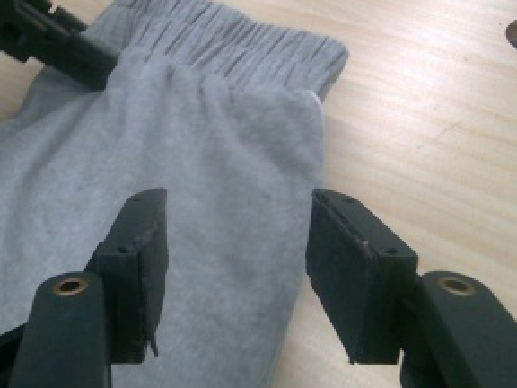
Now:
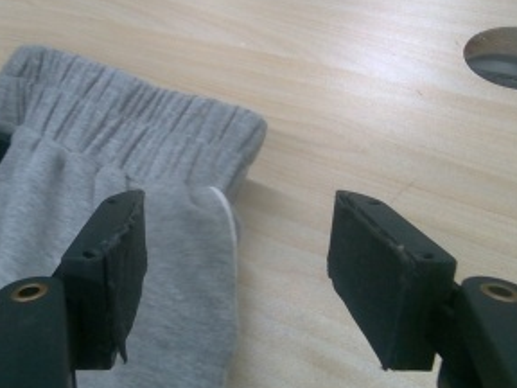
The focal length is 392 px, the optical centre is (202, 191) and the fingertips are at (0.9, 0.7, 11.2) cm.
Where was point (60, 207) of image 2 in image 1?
[168, 106]
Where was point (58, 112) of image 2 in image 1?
[167, 35]
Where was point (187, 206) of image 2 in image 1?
[290, 98]
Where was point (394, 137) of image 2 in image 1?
[442, 90]
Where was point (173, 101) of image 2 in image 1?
[270, 31]
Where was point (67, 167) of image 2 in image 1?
[176, 76]
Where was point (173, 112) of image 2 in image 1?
[270, 39]
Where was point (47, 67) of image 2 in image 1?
[157, 1]
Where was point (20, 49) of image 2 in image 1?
out of view
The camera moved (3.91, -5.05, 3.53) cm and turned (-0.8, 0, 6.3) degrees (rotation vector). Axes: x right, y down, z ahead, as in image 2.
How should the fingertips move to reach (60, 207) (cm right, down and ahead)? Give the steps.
Same point in image 1: (168, 106)
Lens distortion: small
With the camera's turn undone = (168, 106) rotated by (0.8, 0, -6.3) degrees = (158, 105)
Parallax in y = 105 - 207 = -102 px
Pixels from centre = 105 - 191 = -86 px
Depth = (focal length * move down - pixels from centre * move ahead) / parallax = (392 * (-5.05) - (-86) * 3.53) / (-102) = (-1979.6 - (-303.58)) / (-102) = -1676.02 / (-102) = 16.4 cm
Right of the camera = (x - centre x) * depth / focal length = (60 - 202) * 16.4 / 392 = -5.9 cm
Down from the camera = (y - centre y) * depth / focal length = (207 - 191) * 16.4 / 392 = 0.7 cm
Offset = (right, down, depth) - fingertips = (-5.9, 0.7, 16.4) - (0.9, 0.7, 11.2) = (-6.8, 0.0, 5.2) cm
Is that point where the fingertips would close? no
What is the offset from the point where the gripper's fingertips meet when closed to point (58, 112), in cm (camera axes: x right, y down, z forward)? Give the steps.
Same point in image 1: (167, 35)
Lens distortion: small
With the camera's turn undone = (167, 35) rotated by (0.8, 0, -6.3) degrees = (150, 33)
Parallax in x = 150 - 58 = 92 px
Pixels from centre = 150 - 202 = -52 px
Depth = (focal length * move right - pixels from centre * move ahead) / parallax = (392 * 3.91 - (-52) * 3.53) / 92 = (1532.72 - (-183.56)) / 92 = 1716.28 / 92 = 18.7 cm
Right of the camera = (x - centre x) * depth / focal length = (58 - 202) * 18.7 / 392 = -6.9 cm
Down from the camera = (y - centre y) * depth / focal length = (112 - 191) * 18.7 / 392 = -3.8 cm
Offset = (right, down, depth) - fingertips = (-6.9, -3.8, 18.7) - (0.9, 0.7, 11.2) = (-7.8, -4.5, 7.5) cm
Is that point where the fingertips would close? no
